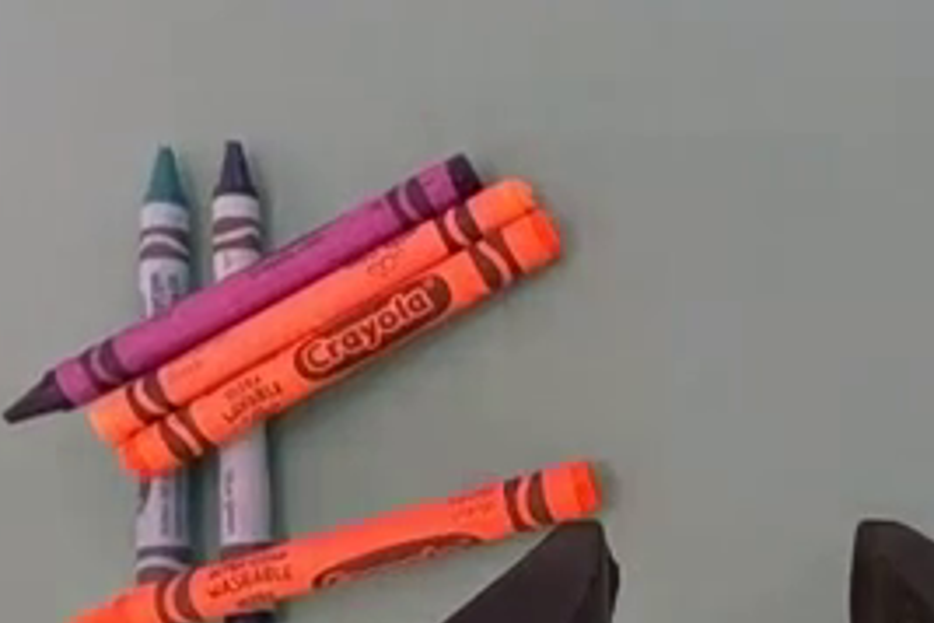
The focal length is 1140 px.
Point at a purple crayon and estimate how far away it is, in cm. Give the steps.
Position in the image: (162, 337)
Edges: (5, 419), (475, 170)
Size in the image = sqrt((475 - 5)**2 + (419 - 170)**2) = 532 px
Actual size ~ 9.5 cm
Depth = focal length * actual size / size in the image = 1140 * 9.5 / 532 = 20.4 cm
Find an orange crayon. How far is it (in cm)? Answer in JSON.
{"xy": [540, 498], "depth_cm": 17.7}
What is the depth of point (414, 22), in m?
0.220
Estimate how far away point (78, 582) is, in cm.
20.7
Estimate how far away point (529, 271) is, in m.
0.196
